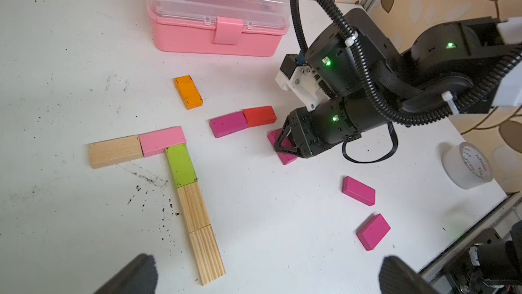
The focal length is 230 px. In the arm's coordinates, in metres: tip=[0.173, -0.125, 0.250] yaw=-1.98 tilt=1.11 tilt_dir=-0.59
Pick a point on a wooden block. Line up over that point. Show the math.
Wooden block: at (109, 152)
Where the gripper would land: (202, 293)
Error right in the image ~ -0.147 m
Error up in the image ~ 0.147 m
Image right, in the arm's axes = (cos(yaw), sin(yaw)) = (cos(-1.98), sin(-1.98)) = (-0.398, -0.917)
Image up, in the arm's axes = (-sin(yaw), cos(yaw)) = (0.917, -0.398)
Move = error right * image right + error up * image up = -0.147 * (-0.398, -0.917) + 0.147 * (0.917, -0.398) = (0.193, 0.076) m
Goal = tip + move = (0.173, -0.125) + (0.193, 0.076) = (0.366, -0.049) m
Distance to move = sqrt(0.193**2 + 0.076**2) = 0.207 m
Lined up before moving (within 0.02 m)? 0.207 >= 0.02, so no
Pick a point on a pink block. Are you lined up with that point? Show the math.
Pink block: at (373, 232)
Where the gripper would land: (202, 293)
Error right in the image ~ 0.261 m
Error up in the image ~ 0.081 m
Image right, in the arm's axes = (cos(yaw), sin(yaw)) = (cos(-1.98), sin(-1.98)) = (-0.398, -0.917)
Image up, in the arm's axes = (-sin(yaw), cos(yaw)) = (0.917, -0.398)
Move = error right * image right + error up * image up = 0.261 * (-0.398, -0.917) + 0.081 * (0.917, -0.398) = (-0.030, -0.272) m
Goal = tip + move = (0.173, -0.125) + (-0.030, -0.272) = (0.143, -0.397) m
Distance to move = sqrt((-0.030)**2 + (-0.272)**2) = 0.274 m
Lined up (within 0.02 m)? 0.274 >= 0.02, so no
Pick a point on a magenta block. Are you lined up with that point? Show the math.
Magenta block: at (354, 188)
Where the gripper would land: (202, 293)
Error right in the image ~ 0.239 m
Error up in the image ~ 0.147 m
Image right, in the arm's axes = (cos(yaw), sin(yaw)) = (cos(-1.98), sin(-1.98)) = (-0.398, -0.917)
Image up, in the arm's axes = (-sin(yaw), cos(yaw)) = (0.917, -0.398)
Move = error right * image right + error up * image up = 0.239 * (-0.398, -0.917) + 0.147 * (0.917, -0.398) = (0.040, -0.278) m
Goal = tip + move = (0.173, -0.125) + (0.040, -0.278) = (0.213, -0.403) m
Distance to move = sqrt(0.040**2 + (-0.278)**2) = 0.281 m
Lined up (within 0.02 m)? 0.281 >= 0.02, so no
